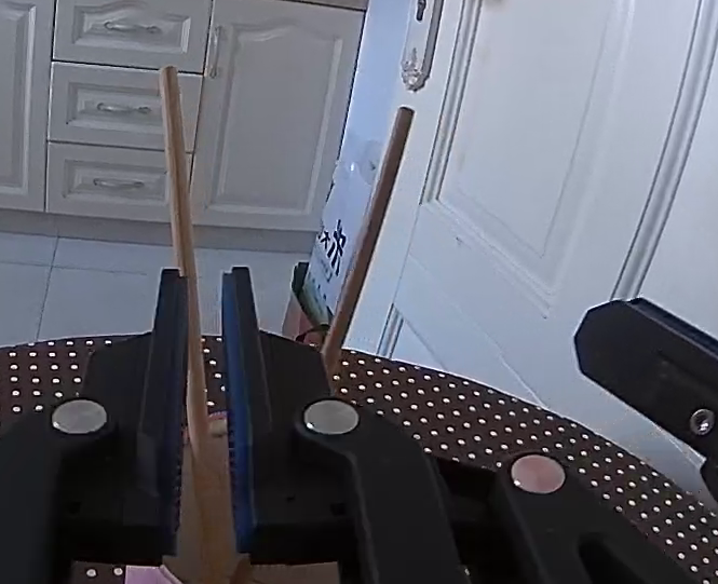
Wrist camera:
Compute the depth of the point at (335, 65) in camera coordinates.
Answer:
1648 millimetres.
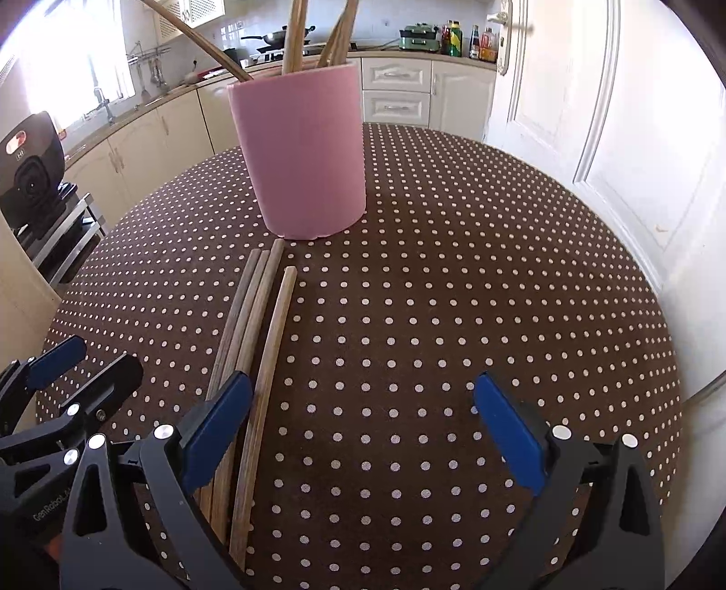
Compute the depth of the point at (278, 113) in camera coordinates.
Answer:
114 millimetres.
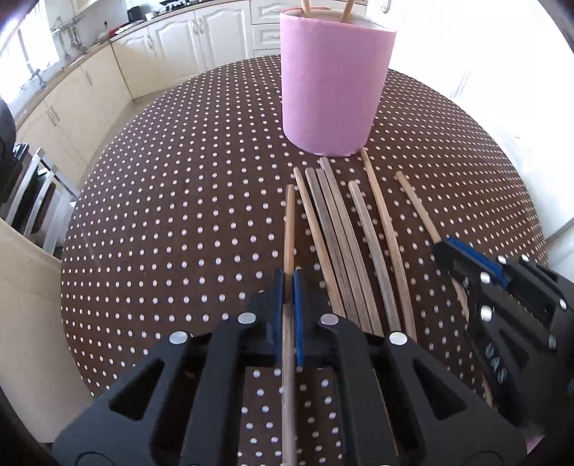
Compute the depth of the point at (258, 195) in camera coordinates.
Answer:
155 millimetres.
